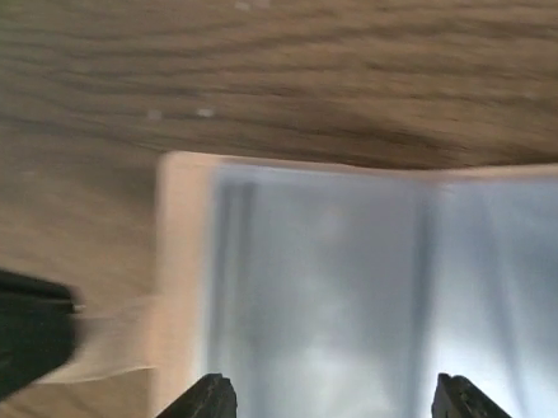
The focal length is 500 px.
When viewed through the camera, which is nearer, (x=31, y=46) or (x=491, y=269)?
(x=491, y=269)

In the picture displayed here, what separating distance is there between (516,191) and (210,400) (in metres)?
0.11

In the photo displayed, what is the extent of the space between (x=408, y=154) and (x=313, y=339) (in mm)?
70

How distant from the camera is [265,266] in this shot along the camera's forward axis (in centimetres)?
14.6

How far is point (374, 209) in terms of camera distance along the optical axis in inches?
5.80

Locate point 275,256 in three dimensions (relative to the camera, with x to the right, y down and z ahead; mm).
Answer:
(-1, 14, 145)

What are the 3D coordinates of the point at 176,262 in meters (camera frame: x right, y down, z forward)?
(-0.029, 0.015, 0.145)

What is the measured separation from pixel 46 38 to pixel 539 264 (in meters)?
0.29

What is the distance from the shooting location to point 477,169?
0.15 metres

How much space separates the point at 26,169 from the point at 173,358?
0.21 metres

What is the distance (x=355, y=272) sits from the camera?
0.480ft

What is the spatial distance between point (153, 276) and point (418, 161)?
0.14 m

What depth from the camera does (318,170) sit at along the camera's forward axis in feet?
0.48

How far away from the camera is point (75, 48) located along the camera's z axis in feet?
0.94

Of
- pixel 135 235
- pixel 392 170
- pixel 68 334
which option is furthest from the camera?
pixel 135 235

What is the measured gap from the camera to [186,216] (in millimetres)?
145

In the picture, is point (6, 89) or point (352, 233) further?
point (6, 89)

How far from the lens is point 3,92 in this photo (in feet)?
1.08

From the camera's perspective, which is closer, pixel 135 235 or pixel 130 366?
pixel 130 366

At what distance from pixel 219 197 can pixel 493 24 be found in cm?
10.2

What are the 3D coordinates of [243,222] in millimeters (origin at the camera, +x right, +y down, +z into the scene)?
(-10, 4, 145)

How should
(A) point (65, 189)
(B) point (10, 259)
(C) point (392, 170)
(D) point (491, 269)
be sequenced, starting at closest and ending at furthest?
1. (D) point (491, 269)
2. (C) point (392, 170)
3. (A) point (65, 189)
4. (B) point (10, 259)

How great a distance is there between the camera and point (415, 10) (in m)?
0.17
